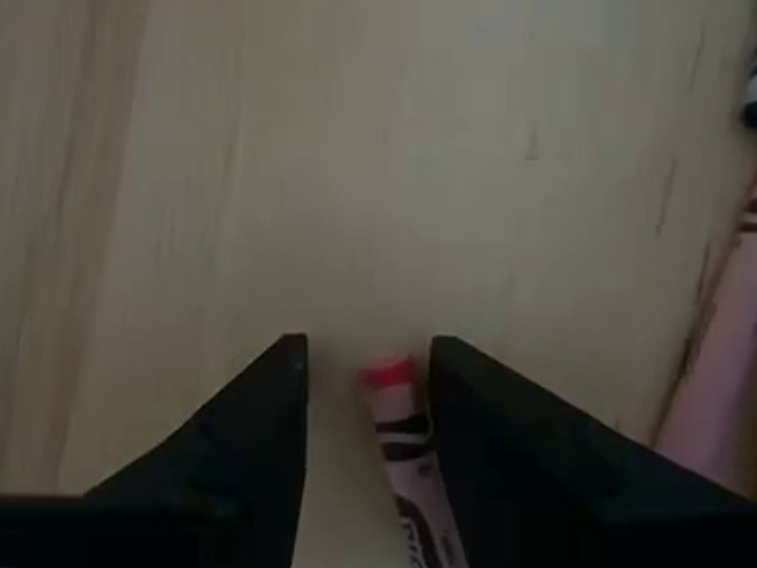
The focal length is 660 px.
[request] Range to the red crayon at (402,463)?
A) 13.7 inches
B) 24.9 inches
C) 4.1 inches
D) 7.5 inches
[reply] C
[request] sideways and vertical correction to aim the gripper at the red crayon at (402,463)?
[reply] Right by 0.2 inches, then down by 0.5 inches.
